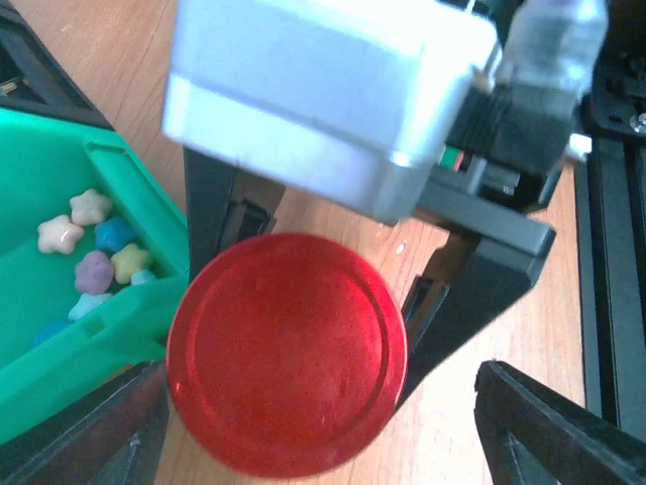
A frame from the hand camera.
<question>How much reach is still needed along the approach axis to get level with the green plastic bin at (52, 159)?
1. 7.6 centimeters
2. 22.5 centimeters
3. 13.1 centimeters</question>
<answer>3.</answer>
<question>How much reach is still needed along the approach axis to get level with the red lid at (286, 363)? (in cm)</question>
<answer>0.6 centimeters.</answer>
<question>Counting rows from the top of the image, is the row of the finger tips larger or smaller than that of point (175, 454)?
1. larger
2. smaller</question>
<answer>2.</answer>
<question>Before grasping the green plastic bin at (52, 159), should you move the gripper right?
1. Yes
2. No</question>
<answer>2.</answer>
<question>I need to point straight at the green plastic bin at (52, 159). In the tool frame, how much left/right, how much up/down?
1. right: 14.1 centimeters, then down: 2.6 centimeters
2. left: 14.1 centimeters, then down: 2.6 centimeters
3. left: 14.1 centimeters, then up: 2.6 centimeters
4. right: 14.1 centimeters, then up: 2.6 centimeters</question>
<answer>3.</answer>
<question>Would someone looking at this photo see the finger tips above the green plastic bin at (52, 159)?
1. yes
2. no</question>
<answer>2.</answer>
